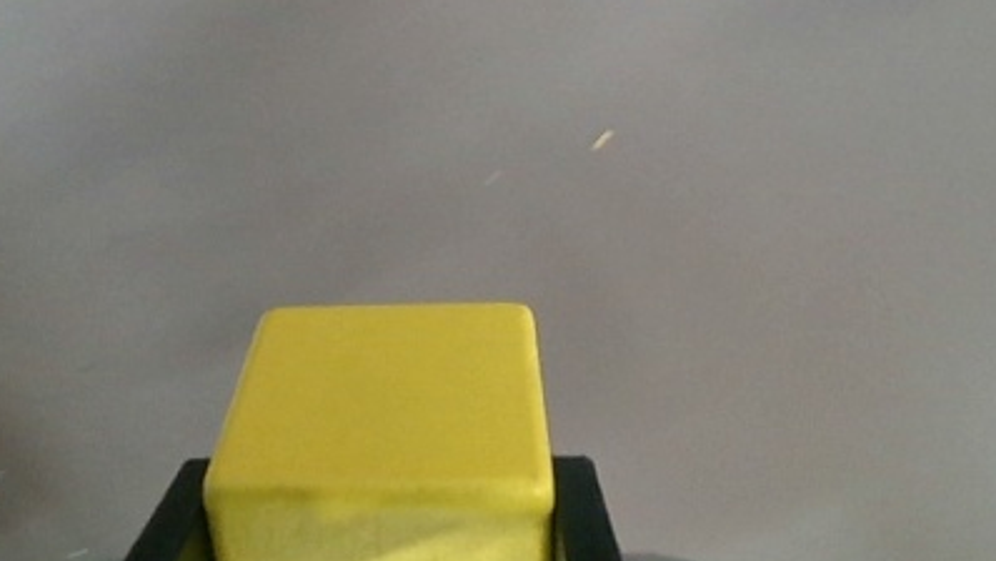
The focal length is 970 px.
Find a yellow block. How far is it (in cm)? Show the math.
Position in the image: (381, 462)
Edges: (208, 517), (549, 517)
Span in pixels = 549 - 208 = 341 px
Real span ≈ 4.7 cm
Depth = focal length * real span / span in pixels = 970 * 4.7 / 341 = 13.4 cm
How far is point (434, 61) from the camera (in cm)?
36.4
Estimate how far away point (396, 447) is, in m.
0.136
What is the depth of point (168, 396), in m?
0.420
